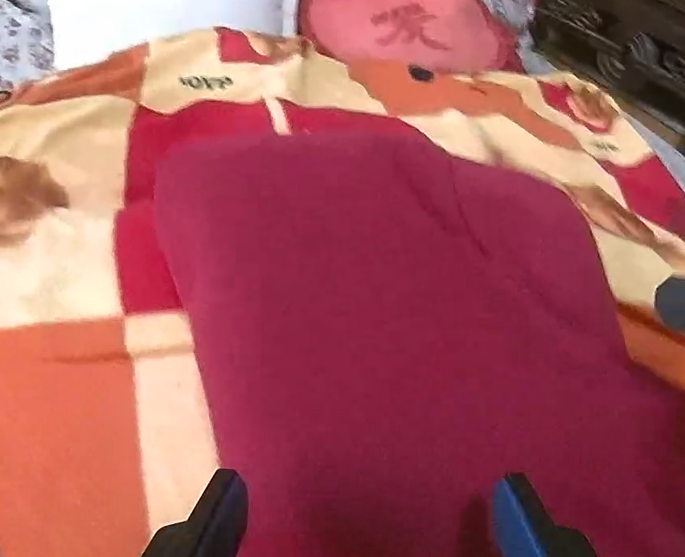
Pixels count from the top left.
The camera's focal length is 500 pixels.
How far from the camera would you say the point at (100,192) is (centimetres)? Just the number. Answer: 34.8
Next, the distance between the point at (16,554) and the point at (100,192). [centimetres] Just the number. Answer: 27.0
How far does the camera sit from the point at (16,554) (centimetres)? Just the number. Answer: 15.3
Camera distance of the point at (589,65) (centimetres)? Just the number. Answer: 106.7
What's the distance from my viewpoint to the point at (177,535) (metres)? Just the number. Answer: 0.082
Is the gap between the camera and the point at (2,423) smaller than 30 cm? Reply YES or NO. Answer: YES
